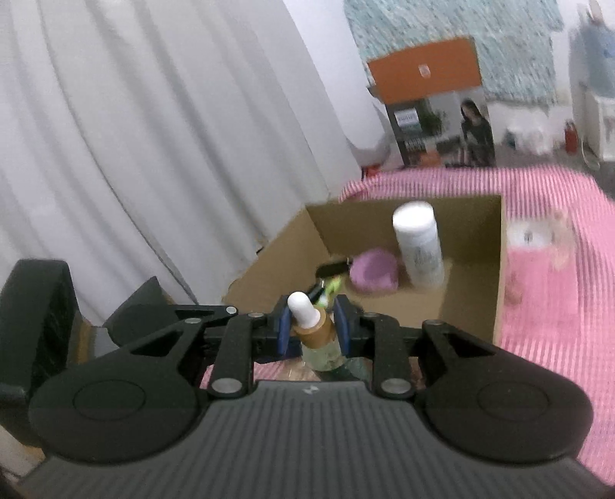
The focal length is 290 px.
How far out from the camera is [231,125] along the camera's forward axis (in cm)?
133.8

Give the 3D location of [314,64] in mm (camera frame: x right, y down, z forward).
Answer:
(10, -954, 1362)

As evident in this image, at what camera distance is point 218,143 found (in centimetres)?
129.2

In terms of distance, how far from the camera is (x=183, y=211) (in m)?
1.220

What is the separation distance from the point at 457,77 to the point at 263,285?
940 millimetres

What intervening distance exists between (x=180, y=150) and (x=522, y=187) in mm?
1262

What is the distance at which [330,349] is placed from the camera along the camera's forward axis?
0.127m

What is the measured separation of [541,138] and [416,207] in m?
1.436

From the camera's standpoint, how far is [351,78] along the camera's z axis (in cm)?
155.5

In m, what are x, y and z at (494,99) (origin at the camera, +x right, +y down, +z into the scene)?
(1.014, -0.779, 1.229)

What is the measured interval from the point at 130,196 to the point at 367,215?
1.035m

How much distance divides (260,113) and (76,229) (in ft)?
3.645

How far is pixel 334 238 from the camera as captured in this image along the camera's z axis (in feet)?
1.646

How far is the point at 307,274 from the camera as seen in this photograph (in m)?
0.478

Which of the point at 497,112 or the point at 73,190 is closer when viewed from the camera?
the point at 73,190

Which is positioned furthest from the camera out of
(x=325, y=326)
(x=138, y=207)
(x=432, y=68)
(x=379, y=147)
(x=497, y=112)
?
(x=379, y=147)

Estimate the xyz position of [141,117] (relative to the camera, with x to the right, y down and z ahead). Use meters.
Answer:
(-0.749, -0.527, 1.004)

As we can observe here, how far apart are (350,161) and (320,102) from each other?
38.2 cm

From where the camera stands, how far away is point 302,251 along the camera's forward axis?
47.3cm

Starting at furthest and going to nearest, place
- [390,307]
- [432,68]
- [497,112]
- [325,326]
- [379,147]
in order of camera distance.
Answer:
[379,147] → [497,112] → [432,68] → [390,307] → [325,326]

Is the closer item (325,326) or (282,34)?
(325,326)

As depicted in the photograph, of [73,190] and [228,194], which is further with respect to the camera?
[228,194]

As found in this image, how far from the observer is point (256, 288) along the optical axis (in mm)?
393
